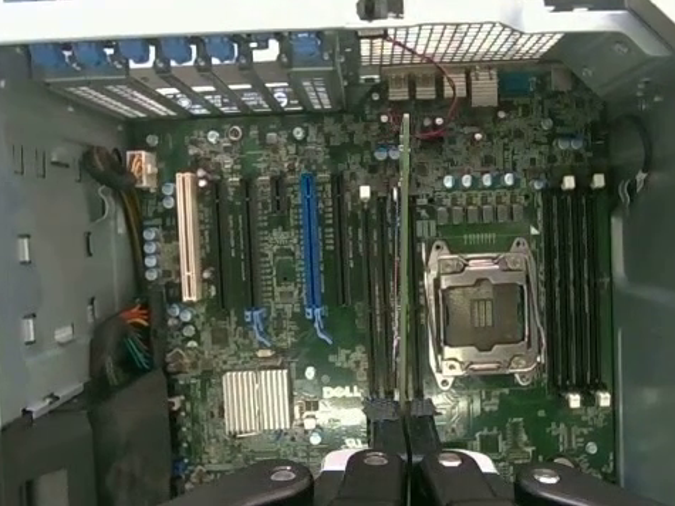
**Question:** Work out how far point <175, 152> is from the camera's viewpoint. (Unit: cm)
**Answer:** About 38.9 cm

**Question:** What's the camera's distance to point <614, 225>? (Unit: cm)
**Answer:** About 37.2 cm

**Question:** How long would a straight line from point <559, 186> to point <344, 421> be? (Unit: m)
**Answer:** About 0.218 m

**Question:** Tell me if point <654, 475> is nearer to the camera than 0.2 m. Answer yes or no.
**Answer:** No

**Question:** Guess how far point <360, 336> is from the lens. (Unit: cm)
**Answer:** About 38.8 cm

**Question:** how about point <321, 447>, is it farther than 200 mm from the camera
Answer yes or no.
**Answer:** Yes

